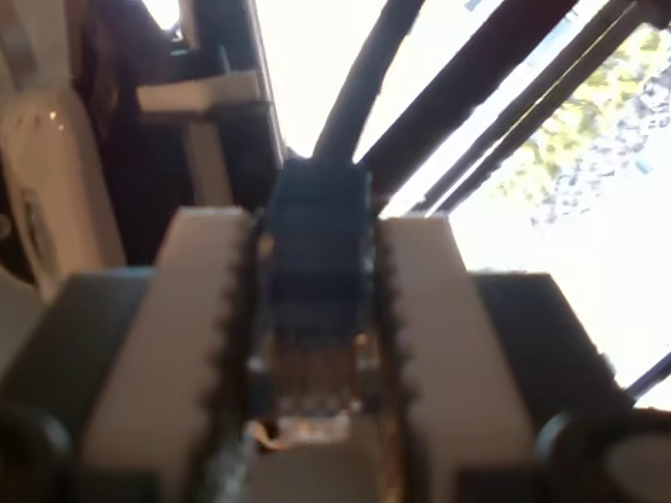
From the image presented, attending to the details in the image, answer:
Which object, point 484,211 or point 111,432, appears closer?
point 111,432

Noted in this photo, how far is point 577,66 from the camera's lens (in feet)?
9.723

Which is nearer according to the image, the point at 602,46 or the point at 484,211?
the point at 602,46

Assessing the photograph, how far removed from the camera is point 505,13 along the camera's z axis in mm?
2873

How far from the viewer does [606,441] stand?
71 millimetres

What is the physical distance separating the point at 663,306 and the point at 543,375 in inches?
134.76

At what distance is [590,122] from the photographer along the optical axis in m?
2.984

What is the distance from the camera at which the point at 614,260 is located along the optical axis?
323.1cm

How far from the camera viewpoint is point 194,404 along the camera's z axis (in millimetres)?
80

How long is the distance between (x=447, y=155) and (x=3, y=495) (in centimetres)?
325.5

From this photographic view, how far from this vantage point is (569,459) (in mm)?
69

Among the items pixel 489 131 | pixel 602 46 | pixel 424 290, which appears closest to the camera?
pixel 424 290

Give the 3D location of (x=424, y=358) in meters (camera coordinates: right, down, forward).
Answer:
(0.009, 0.011, 0.091)

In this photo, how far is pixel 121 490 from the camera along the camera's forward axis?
7.0cm

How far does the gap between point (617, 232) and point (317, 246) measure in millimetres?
3214

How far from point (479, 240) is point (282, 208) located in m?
3.289

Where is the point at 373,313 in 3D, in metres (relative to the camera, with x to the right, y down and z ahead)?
(0.005, 0.008, 0.109)
